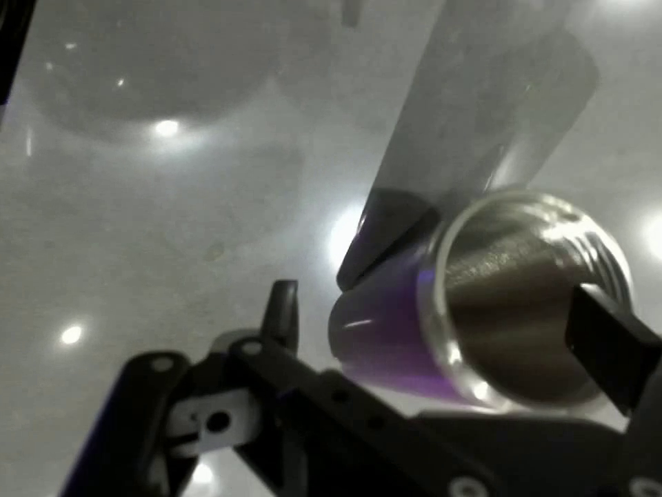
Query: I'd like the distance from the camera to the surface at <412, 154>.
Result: Around 29.7 cm
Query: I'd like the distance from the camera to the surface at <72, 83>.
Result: Around 30.2 cm
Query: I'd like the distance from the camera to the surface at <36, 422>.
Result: Around 42.5 cm
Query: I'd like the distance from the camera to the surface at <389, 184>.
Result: Around 30.6 cm
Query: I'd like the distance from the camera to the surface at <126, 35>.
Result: Around 28.7 cm
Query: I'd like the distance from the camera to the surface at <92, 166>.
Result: Around 32.2 cm
